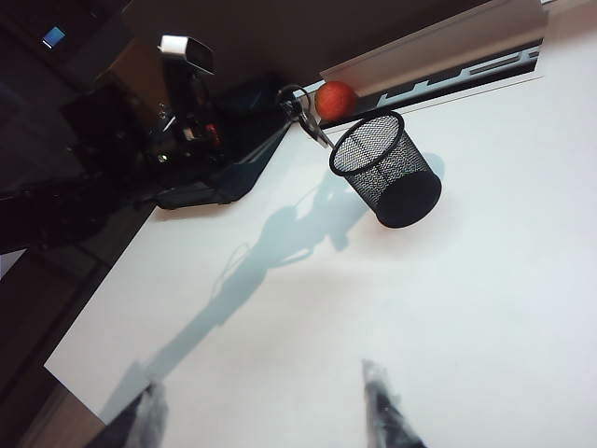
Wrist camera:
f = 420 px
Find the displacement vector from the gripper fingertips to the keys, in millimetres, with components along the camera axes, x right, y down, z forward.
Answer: (9, -146, 315)
